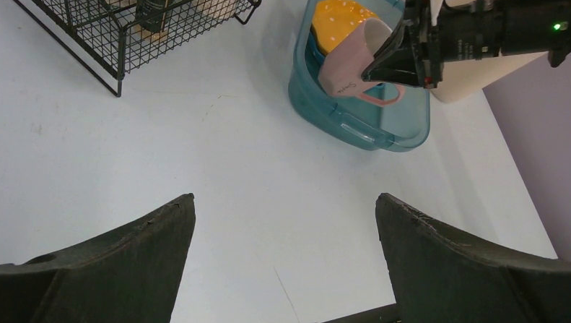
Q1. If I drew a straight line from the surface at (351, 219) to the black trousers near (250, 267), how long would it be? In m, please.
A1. I don't see any black trousers in this image.

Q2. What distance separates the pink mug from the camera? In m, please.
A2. The camera is 0.430 metres from the pink mug.

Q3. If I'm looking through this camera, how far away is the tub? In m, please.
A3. About 0.423 metres from the camera.

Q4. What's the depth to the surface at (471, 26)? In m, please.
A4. About 0.305 metres from the camera.

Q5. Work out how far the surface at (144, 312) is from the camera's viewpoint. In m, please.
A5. About 0.096 metres from the camera.

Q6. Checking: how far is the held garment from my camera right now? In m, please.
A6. I can't see the held garment here.

